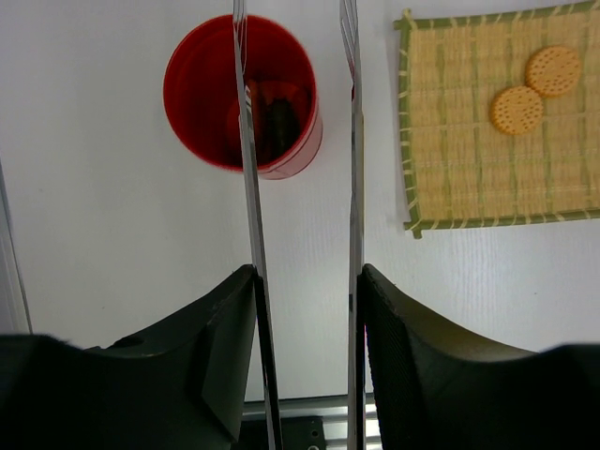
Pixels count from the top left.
Question: So how far is pixel column 418, row 153 from pixel column 169, row 19? Give it in centimetres. No need to be exact. Return JSON.
Answer: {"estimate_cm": 30}

Question: So how far is pixel column 57, row 76 from pixel column 189, row 37? Give it in centimetres. No need to be exact. Return JSON.
Answer: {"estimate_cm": 27}

Question: So how far is pixel column 21, row 217 from pixel column 478, row 222? Give it in centimetres. No need to be exact. Return JSON.
Answer: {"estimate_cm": 52}

Question: Pixel column 189, row 37 further away than pixel column 169, row 19? Return JSON.
Answer: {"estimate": false}

